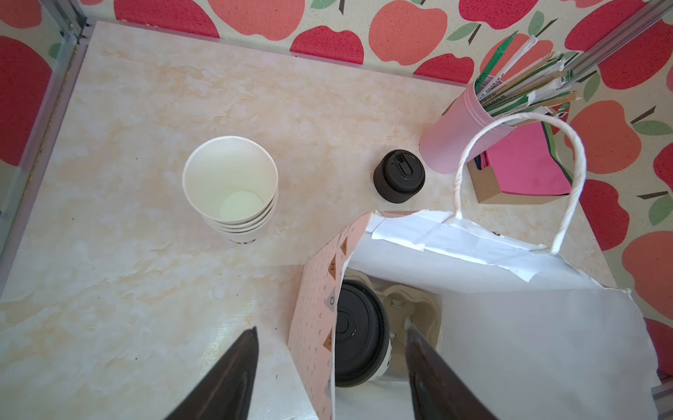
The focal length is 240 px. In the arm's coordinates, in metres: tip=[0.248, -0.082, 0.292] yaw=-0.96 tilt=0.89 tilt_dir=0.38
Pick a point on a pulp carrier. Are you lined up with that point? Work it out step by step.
Pulp carrier: pixel (411, 313)
Spot straight below the gripper: (280, 317)
Gap right in the image ≈ 0.202 m
Gap up in the image ≈ 0.005 m
Image right, in the arm's axes = (cos(yaw), sin(yaw)) = (cos(-0.96), sin(-0.96)) = (0.574, -0.819)
Image up, in the arm's axes = (-sin(yaw), cos(yaw)) = (0.819, 0.574)
Move = gap right × image right + gap up × image up = 0.202 × (0.574, -0.819) + 0.005 × (0.819, 0.574) = (0.120, -0.163) m
Target = tip + move = (0.248, -0.082) + (0.120, -0.163) = (0.368, -0.245) m
Distance to move = √(0.120² + (-0.163)²) = 0.202 m
Lined up (within 0.02 m)? 0.202 ≥ 0.02, so no
